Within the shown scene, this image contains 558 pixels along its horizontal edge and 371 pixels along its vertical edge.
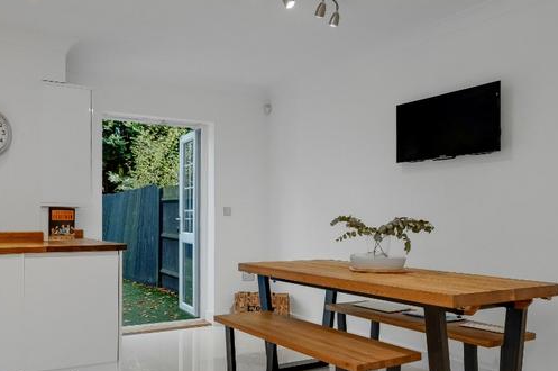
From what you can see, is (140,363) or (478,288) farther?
(140,363)

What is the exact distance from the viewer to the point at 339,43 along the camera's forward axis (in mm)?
4348

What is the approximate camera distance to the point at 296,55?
4585 mm

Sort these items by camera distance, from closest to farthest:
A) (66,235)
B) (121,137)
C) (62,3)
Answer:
(62,3)
(66,235)
(121,137)

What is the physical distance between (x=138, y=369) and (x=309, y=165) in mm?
2592

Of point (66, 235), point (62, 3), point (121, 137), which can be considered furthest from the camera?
point (121, 137)

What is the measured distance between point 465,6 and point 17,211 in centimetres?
342

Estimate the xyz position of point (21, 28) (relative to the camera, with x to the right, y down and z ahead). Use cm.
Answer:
(-189, -115, 345)

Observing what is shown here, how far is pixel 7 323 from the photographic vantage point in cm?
270

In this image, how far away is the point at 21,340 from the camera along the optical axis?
274 cm

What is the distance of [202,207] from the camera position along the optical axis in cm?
534

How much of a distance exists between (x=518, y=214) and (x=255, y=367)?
2022 mm

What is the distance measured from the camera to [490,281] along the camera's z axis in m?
2.69

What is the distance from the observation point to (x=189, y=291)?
559 centimetres

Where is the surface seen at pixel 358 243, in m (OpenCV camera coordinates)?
(0.64, 0.52, 4.46)

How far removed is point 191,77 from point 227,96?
0.59 meters

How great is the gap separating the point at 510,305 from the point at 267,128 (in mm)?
3509

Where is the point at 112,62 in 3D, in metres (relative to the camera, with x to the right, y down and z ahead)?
(-1.51, -1.09, 4.34)

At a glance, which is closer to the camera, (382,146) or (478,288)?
(478,288)

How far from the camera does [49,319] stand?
9.40ft

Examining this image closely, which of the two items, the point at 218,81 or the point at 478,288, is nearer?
the point at 478,288

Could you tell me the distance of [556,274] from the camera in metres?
3.28

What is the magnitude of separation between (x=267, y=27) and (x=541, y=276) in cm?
247
